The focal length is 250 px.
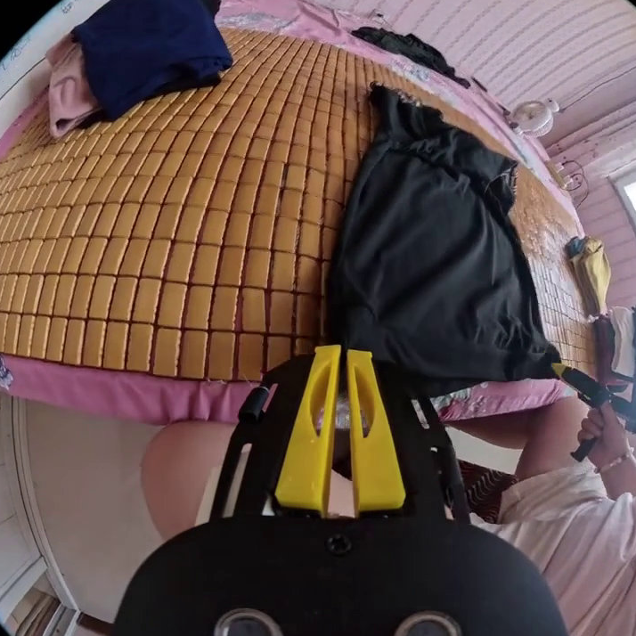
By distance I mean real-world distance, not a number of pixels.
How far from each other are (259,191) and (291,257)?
0.302ft

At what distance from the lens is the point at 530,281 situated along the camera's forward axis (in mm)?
382

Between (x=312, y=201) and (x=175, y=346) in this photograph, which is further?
(x=312, y=201)

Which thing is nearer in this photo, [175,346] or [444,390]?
[175,346]

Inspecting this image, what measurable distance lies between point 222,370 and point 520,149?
1.478 meters

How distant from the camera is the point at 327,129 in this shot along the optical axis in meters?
0.338

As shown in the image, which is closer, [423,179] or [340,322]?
[340,322]

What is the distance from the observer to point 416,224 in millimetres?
320

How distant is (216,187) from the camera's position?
9.95 inches

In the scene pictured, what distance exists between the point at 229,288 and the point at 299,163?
0.187 meters

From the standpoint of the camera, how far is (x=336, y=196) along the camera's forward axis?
29.5 cm

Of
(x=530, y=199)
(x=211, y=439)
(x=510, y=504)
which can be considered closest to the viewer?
(x=211, y=439)

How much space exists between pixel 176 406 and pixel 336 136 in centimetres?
41.2

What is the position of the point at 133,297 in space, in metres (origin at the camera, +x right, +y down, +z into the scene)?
(-0.173, -0.023, 0.201)

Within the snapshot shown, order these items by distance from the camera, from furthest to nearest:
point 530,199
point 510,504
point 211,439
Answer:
point 530,199
point 510,504
point 211,439

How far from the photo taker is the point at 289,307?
240mm

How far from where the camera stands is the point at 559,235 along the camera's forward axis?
652 millimetres

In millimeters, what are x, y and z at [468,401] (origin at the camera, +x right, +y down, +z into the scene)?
(219, 118, 308)

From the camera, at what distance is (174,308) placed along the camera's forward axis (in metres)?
0.211

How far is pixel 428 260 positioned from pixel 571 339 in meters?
0.594

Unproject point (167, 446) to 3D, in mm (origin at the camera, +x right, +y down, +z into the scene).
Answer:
(-143, 113, 190)

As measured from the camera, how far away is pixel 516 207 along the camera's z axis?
1.725ft

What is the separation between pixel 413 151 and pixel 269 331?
0.386 metres
